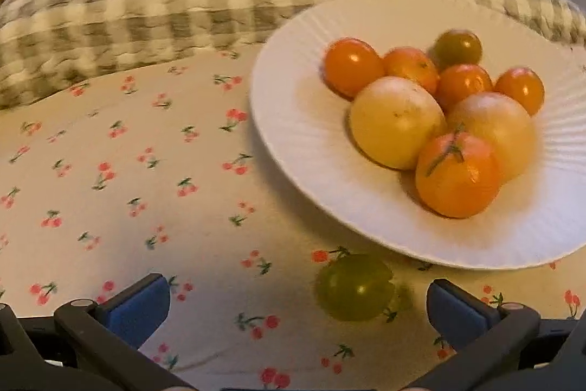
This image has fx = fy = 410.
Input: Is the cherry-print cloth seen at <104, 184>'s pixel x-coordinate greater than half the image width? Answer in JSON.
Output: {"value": "no"}
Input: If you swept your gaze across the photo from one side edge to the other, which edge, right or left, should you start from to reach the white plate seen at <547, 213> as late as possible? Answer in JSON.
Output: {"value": "left"}
